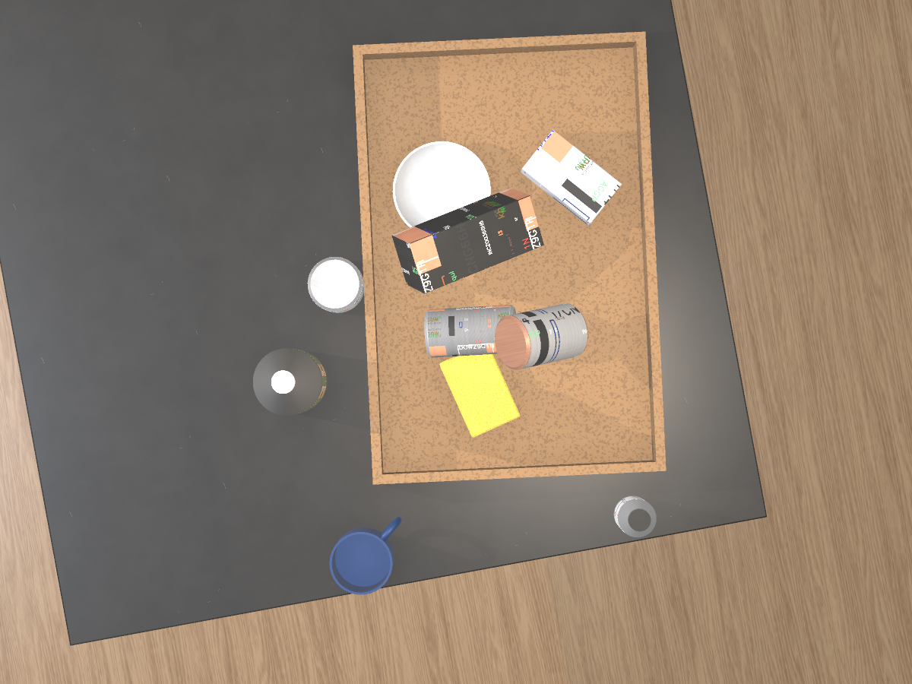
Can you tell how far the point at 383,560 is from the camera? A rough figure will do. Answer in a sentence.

The point at 383,560 lies at roughly 13 ft from the camera.

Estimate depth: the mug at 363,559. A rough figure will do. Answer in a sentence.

Measured from the camera, the mug at 363,559 is 13 ft away.

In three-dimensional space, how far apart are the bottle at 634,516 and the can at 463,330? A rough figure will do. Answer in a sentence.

The straight-line distance between the bottle at 634,516 and the can at 463,330 is 1 ft.

